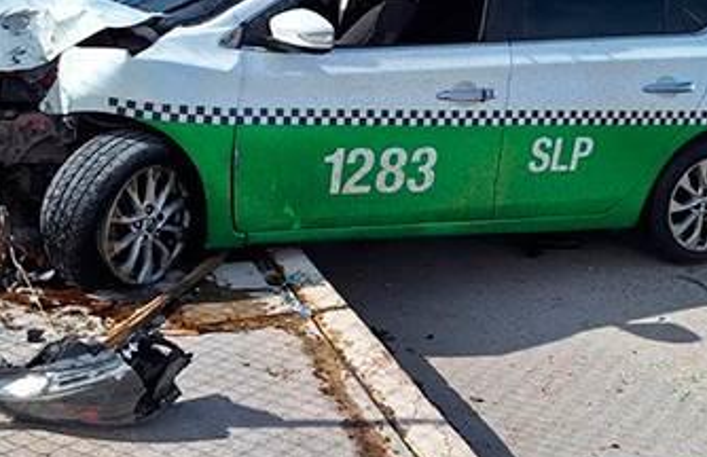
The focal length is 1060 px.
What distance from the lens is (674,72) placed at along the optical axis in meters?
5.22

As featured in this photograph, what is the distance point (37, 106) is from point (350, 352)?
1718mm

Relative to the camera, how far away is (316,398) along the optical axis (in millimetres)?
3770

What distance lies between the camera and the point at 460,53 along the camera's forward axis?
4756 millimetres

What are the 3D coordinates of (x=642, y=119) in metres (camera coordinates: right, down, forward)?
(1.40, -0.53, 5.20)

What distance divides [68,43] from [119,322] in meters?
1.20

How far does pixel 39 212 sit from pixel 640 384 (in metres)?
2.66

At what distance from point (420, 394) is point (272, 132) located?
1322 mm

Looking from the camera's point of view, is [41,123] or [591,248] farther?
[591,248]

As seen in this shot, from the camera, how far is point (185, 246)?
4.58 metres

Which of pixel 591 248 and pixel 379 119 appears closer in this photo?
pixel 379 119

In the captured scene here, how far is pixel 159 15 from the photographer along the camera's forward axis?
14.9 feet

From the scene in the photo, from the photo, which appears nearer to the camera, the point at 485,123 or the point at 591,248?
the point at 485,123

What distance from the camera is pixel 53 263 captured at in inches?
172

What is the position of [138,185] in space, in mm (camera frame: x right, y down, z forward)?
(-893, -180, 4351)

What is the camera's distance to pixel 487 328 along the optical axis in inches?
192

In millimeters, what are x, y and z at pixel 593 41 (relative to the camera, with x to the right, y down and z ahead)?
(1138, -893, 5063)

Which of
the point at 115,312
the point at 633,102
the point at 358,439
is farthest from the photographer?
the point at 633,102

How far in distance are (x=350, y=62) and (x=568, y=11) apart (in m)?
1.18

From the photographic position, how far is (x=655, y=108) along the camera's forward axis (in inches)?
205

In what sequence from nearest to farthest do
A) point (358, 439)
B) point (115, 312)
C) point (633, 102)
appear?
point (358, 439) < point (115, 312) < point (633, 102)

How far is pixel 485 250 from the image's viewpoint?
582 cm

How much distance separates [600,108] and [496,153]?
1.91ft
